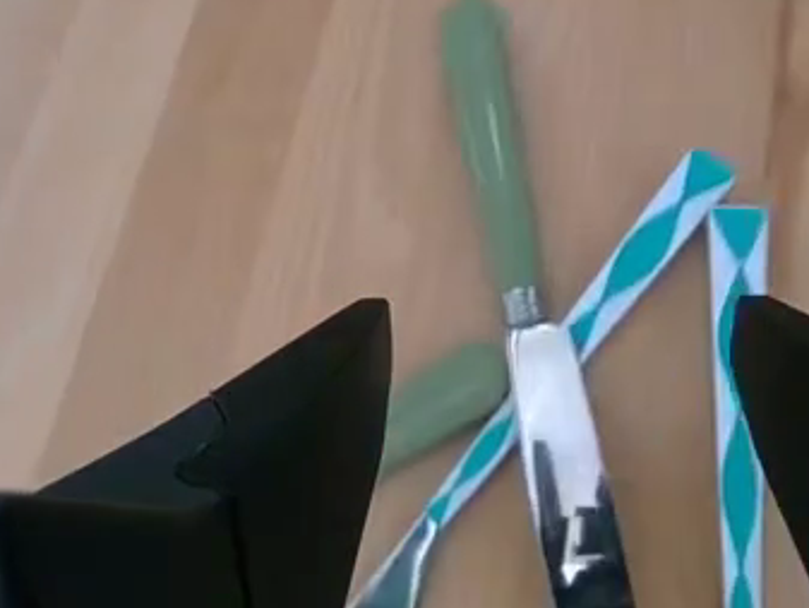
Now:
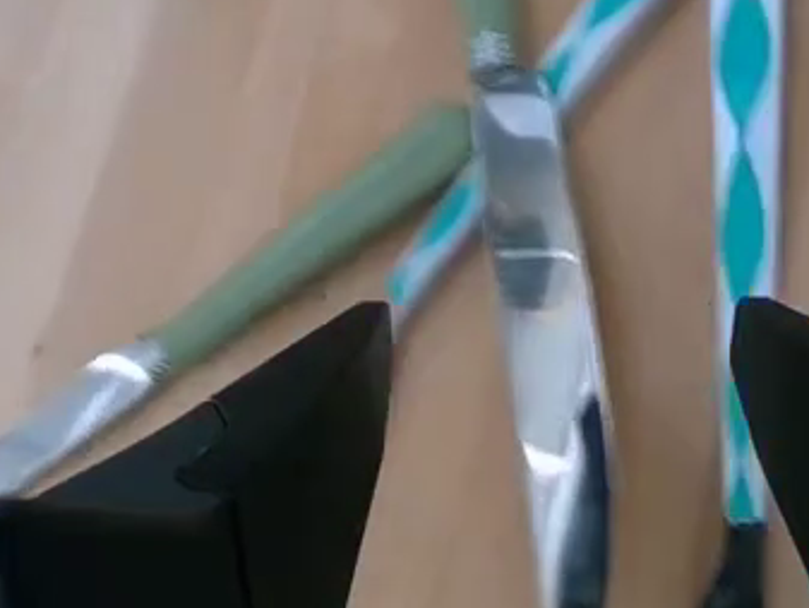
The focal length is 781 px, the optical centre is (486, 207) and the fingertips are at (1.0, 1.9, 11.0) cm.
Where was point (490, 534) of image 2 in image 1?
out of view
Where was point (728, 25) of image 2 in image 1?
[726, 313]
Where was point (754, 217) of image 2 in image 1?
[749, 475]
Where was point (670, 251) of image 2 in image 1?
[676, 494]
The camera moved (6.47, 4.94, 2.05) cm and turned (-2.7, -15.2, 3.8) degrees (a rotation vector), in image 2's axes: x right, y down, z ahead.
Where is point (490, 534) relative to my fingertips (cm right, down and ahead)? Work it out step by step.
Match in image 1: out of view, so can't triangulate
Depth by eye ≈ 15.5 cm
Right of the camera = (x - centre x) × depth / focal length = (490 - 486) × 15.5 / 781 = 0.1 cm
Down from the camera = (y - centre y) × depth / focal length = (534 - 207) × 15.5 / 781 = 6.5 cm
From the fingertips = (right, down, depth) - fingertips = (0.1, 6.5, 15.5) - (1.0, 1.9, 11.0) = (-0.9, 4.6, 4.5) cm
Would the fingertips close on that exact spot? no
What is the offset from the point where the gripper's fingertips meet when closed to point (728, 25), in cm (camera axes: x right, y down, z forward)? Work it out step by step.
Match in image 1: (726, 313)
Lens distortion: small
Without the rotation = (726, 313) rotated by (2.7, 15.2, -3.8) degrees = (984, 261)
Shift in x = 984 - 728 = 256 px
Pixels from centre = 984 - 486 = 498 px
Depth = (focal length × move right - pixels from centre × move ahead) / shift = (781 × 6.47 - 498 × 2.05) / 256 = (5053.07 - 1020.9) / 256 = 4032.17 / 256 = 15.8 cm
Right of the camera = (x - centre x) × depth / focal length = (728 - 486) × 15.8 / 781 = 4.9 cm
Down from the camera = (y - centre y) × depth / focal length = (25 - 207) × 15.8 / 781 = -3.7 cm
From the fingertips = (right, down, depth) - fingertips = (4.9, -3.7, 15.8) - (1.0, 1.9, 11.0) = (3.9, -5.6, 4.8) cm
Would the fingertips close on that exact spot? no
